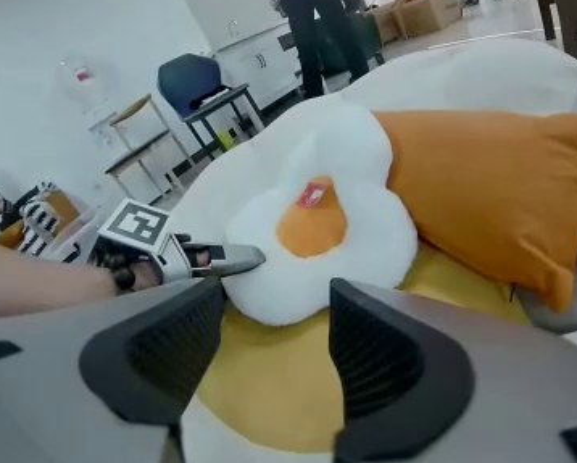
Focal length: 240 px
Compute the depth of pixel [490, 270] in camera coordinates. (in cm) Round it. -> around 21 cm
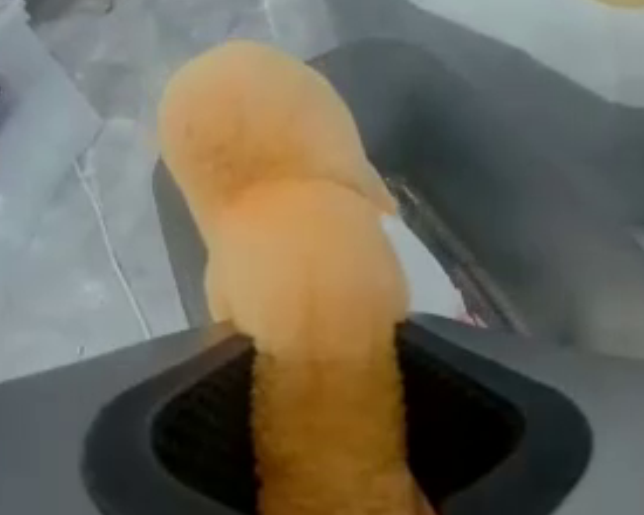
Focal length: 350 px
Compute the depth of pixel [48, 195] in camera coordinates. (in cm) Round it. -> around 55 cm
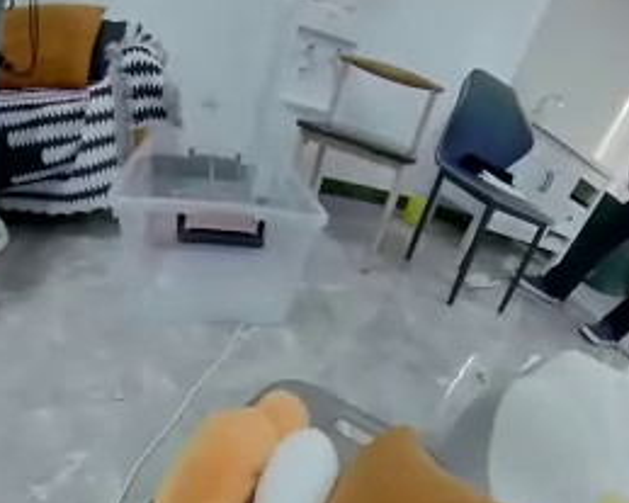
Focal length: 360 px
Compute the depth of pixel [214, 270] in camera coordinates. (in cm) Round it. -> around 78 cm
